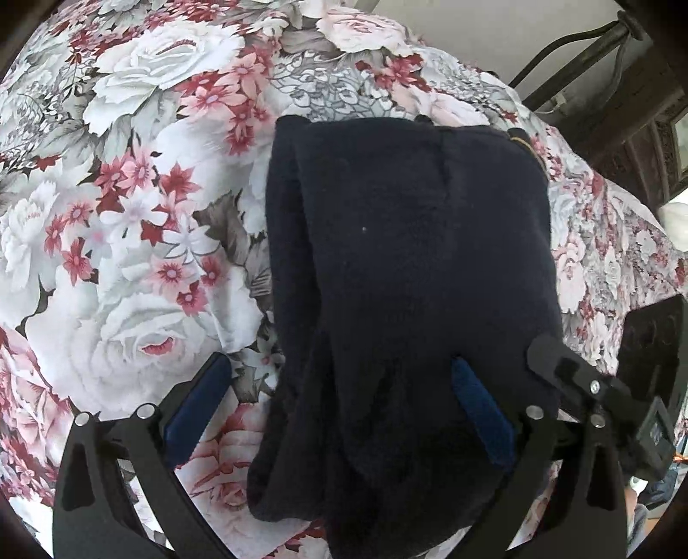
Input: Estimate how far from the lens the surface at (x=283, y=60) is. Answer in cm.
Output: 10.9 cm
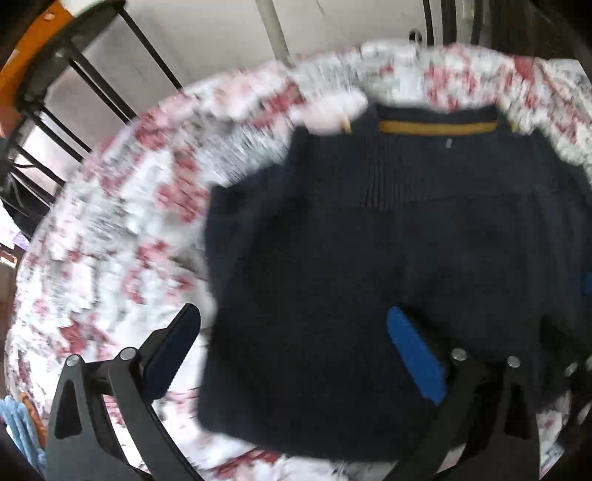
Input: Estimate how far from the lens the surface at (x=307, y=312) is. Answer in cm.
Output: 11.6 cm
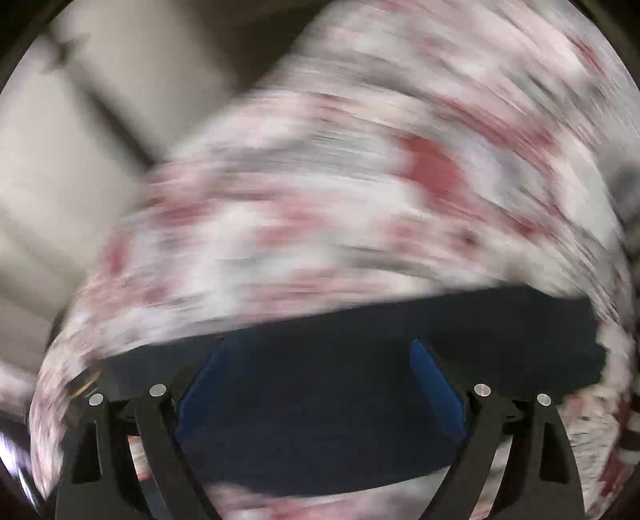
Input: Estimate how far from the lens the surface at (x=448, y=425) is. Answer in cm.
Output: 6.6 cm
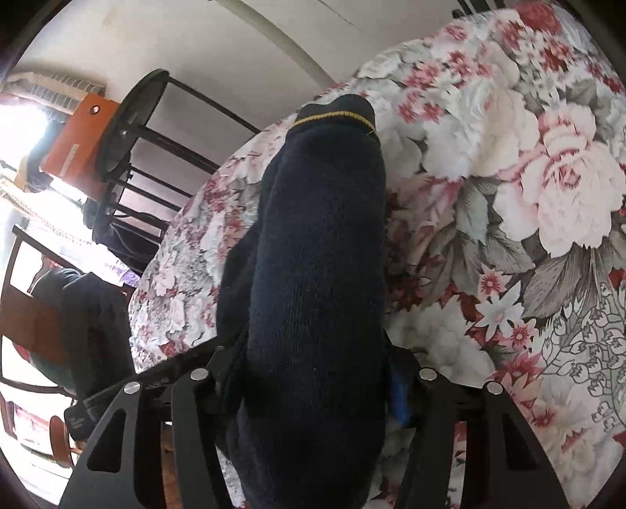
Input: Estimate how far from the lens the surface at (x=214, y=203) is. Answer in cm.
Output: 35.2 cm
